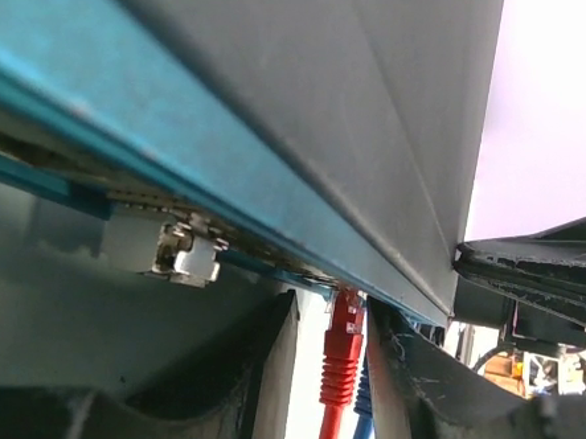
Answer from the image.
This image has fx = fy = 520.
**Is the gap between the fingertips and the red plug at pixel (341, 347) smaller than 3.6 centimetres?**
yes

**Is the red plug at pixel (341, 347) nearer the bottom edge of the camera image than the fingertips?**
yes

